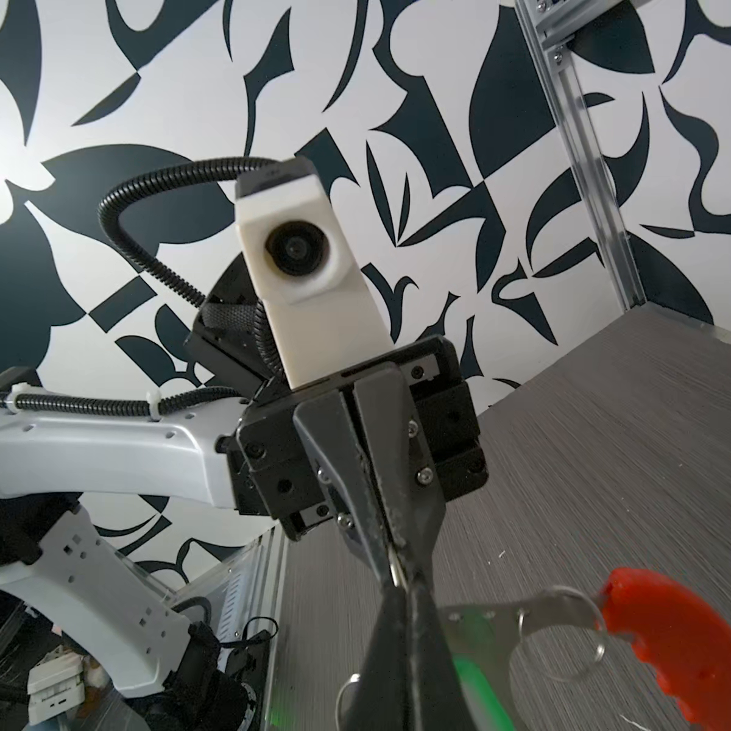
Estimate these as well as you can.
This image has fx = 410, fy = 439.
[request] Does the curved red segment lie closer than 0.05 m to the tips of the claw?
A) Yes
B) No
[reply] B)
